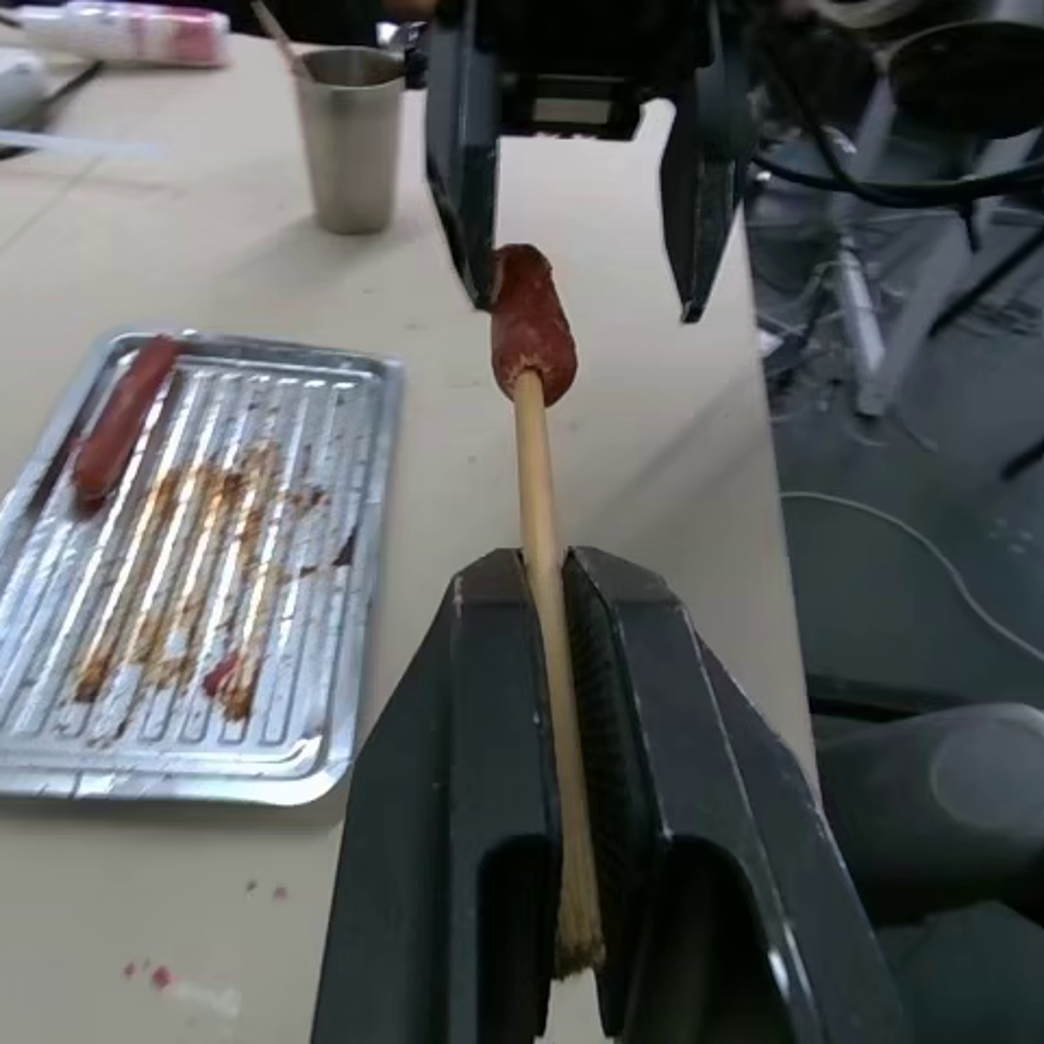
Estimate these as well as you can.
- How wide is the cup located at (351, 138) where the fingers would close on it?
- 51 millimeters
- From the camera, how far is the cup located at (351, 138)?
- 451 millimeters
